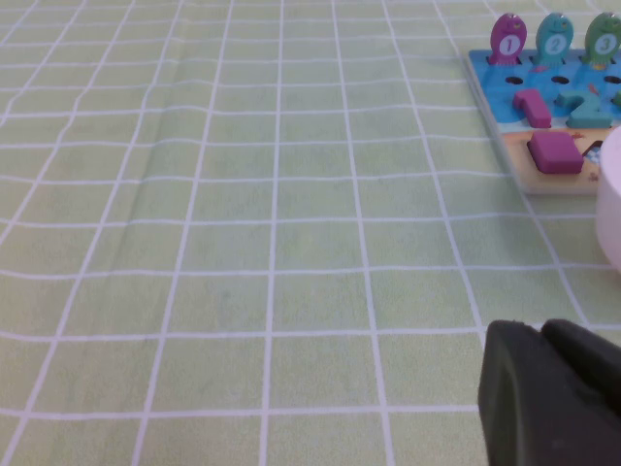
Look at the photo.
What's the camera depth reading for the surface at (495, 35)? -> In this image, the depth of the surface at (495, 35) is roughly 45.0 cm.
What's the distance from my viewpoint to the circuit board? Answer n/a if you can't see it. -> n/a
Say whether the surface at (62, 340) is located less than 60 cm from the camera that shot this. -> Yes
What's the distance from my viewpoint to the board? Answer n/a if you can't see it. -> The distance between the lens and the board is 41.7 cm.
